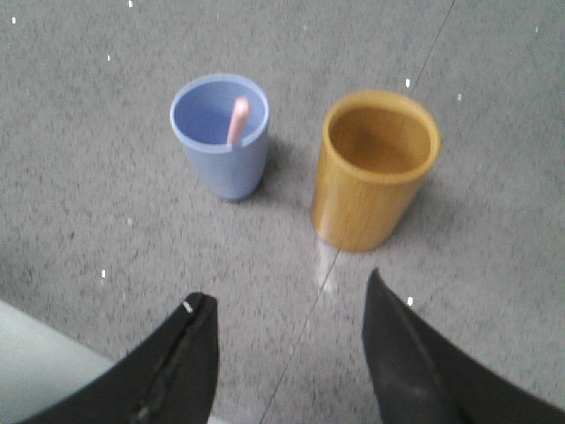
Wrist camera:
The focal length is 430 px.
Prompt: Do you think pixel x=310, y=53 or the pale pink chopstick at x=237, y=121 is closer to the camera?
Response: the pale pink chopstick at x=237, y=121

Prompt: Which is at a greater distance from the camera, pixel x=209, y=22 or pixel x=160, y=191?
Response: pixel x=209, y=22

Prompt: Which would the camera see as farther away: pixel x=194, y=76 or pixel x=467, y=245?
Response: pixel x=194, y=76

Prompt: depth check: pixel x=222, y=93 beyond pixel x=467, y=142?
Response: nope

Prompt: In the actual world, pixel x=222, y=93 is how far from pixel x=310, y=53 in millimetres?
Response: 193 mm

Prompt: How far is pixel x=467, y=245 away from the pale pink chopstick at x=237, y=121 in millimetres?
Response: 265 mm

